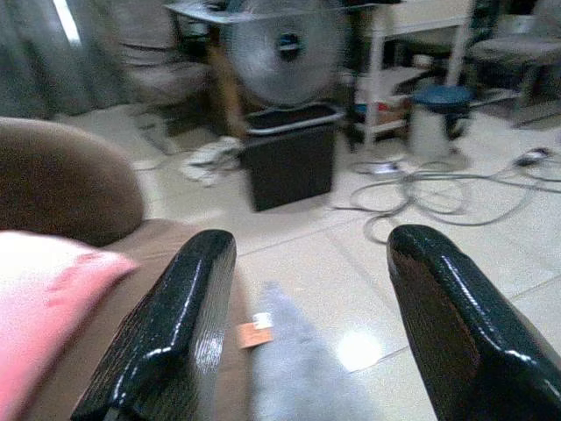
For the small orange tag, the width is 3.8cm.
The longest measurement of the small orange tag is around 5.6cm.
In camera coordinates, the soft grey plush pillow near (301, 381) has a depth of 56.6cm.
